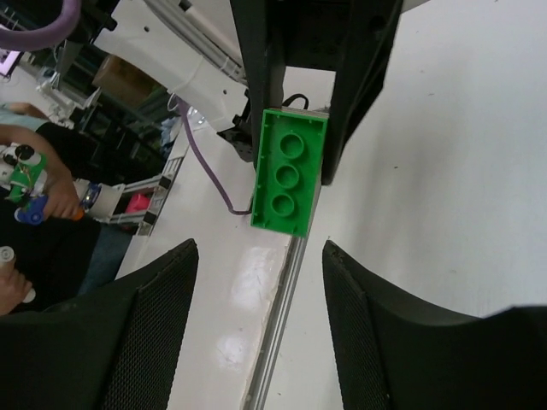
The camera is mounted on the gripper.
Along where the gripper points, the separation between its tips and the green brick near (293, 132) is 5.3 cm.
The left/right gap between the gripper fingers and the green brick measures 1.6 cm right.
